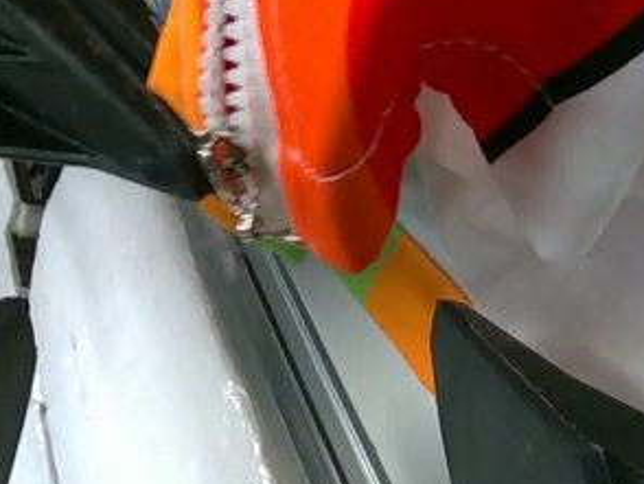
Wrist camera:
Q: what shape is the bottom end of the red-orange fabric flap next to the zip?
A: A rounded, tongue-like end
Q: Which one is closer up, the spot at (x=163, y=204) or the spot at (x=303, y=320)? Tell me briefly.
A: The spot at (x=303, y=320), I think.
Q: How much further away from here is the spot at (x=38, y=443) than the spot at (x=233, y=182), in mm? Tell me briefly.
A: About 241 millimetres.
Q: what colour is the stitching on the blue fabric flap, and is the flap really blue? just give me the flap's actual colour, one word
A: Orange
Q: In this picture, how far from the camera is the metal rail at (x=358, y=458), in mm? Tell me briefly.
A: Approximately 212 millimetres.
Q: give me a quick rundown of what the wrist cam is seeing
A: Close-up of bright orange and red fabric with a zip, next to a black gripper finger, with more dark gripper parts at the edges. Behind it are a glossy white rounded surface, a grey metallic strip running diagonally and some pale whitish material on the right. The view is a bit blurry.
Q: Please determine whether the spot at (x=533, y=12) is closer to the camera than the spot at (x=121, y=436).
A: Yes
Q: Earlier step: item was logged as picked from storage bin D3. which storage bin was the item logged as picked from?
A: It was logged as picked from bin D3.
